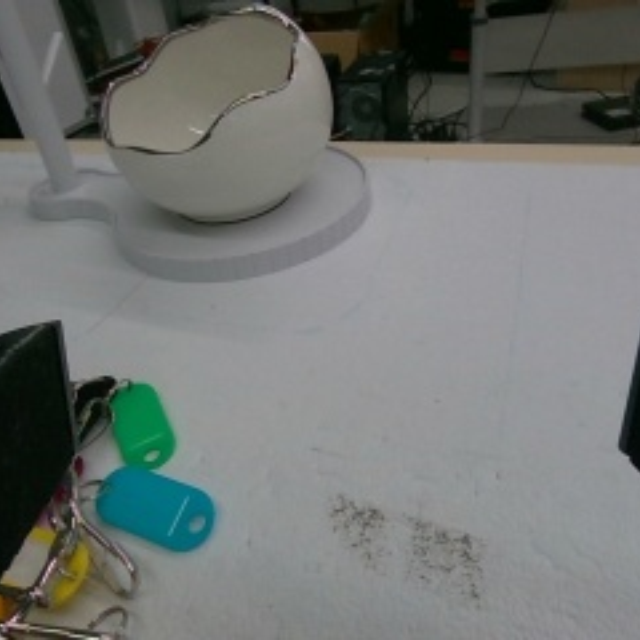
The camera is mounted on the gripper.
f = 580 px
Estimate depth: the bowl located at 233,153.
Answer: About 29 cm from the camera.
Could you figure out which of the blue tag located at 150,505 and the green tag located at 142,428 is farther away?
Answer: The green tag, by depth.
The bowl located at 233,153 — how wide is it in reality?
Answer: I'd put it at 12 cm.
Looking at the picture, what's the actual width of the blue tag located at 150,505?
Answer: Something like 2 cm.
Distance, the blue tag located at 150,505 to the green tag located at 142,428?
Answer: My estimate is 4 cm.
